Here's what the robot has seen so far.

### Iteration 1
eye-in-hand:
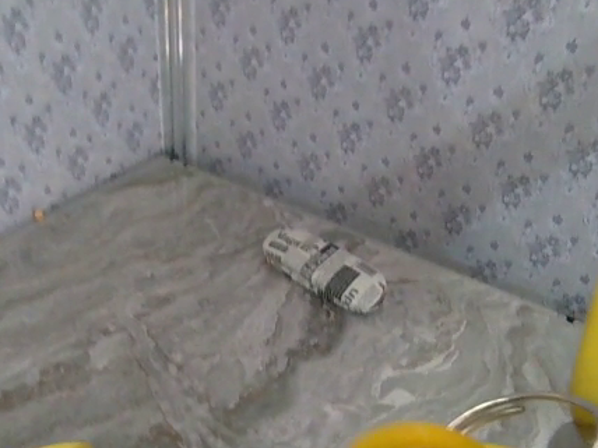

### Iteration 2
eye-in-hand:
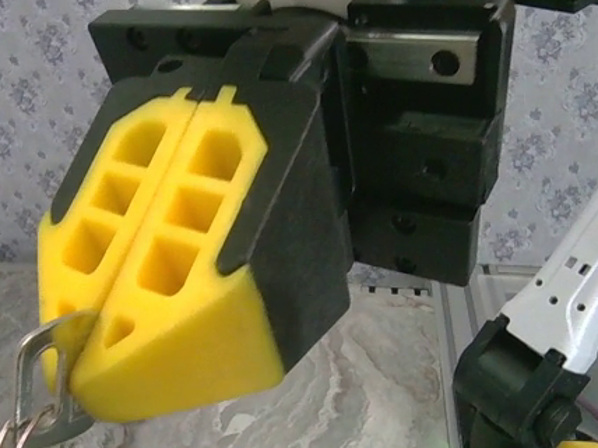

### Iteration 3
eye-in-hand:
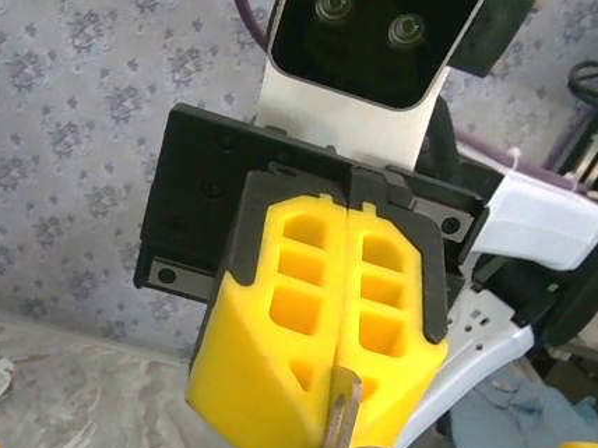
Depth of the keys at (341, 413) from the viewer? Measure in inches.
3.7 in

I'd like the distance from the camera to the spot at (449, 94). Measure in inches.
26.7 in

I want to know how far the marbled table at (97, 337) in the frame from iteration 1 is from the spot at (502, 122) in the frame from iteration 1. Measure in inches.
20.7 in

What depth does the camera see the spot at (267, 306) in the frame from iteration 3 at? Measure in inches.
4.3 in

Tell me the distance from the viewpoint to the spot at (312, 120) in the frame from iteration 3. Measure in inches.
6.6 in

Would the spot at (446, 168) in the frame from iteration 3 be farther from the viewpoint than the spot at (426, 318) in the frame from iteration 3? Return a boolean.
True

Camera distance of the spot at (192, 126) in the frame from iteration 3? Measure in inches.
5.8 in

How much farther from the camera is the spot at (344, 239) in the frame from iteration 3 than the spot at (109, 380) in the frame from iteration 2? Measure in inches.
1.5 in

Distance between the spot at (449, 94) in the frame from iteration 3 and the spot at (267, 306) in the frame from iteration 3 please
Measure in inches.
24.5 in

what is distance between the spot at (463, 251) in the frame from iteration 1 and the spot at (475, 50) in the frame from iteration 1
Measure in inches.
10.5 in

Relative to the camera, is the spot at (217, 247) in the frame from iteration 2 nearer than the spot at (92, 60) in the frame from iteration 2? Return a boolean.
True

